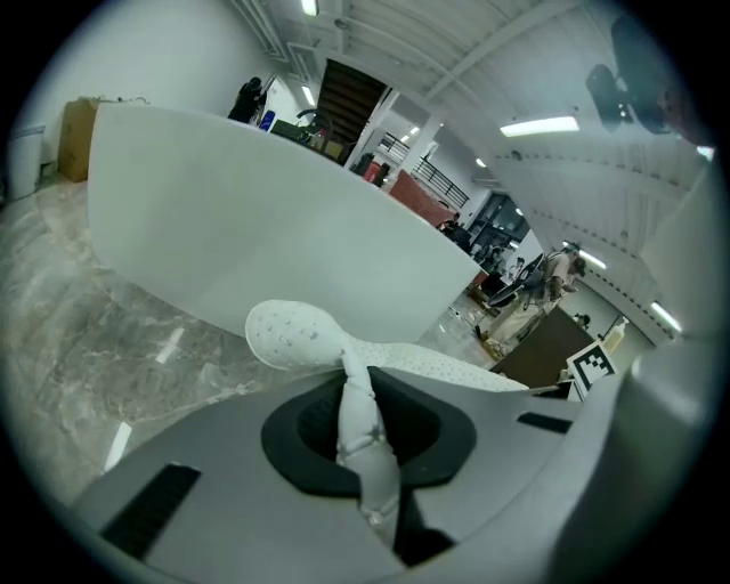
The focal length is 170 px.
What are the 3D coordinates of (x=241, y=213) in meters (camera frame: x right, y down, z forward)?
(-0.258, -0.158, 0.302)

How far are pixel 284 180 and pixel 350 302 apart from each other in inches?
12.89

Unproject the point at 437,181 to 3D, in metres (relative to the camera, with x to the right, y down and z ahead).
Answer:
(2.291, -3.304, 4.583)

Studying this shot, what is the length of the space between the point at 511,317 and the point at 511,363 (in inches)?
38.21

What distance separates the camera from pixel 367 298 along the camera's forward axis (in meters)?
0.462

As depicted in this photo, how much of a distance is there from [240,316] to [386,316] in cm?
44.0

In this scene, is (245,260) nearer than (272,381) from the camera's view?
Yes

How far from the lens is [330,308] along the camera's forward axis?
18.34 inches

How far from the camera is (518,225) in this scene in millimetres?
3952

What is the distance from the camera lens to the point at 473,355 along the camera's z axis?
4.497ft

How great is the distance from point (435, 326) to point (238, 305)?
139.4 cm

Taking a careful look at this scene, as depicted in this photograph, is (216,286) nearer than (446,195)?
Yes

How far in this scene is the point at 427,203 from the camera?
45.44 inches

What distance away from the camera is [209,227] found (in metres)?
0.301

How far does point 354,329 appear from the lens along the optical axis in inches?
20.52

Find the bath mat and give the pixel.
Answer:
[363, 416]

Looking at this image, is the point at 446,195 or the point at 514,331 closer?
the point at 514,331

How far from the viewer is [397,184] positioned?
1098 mm
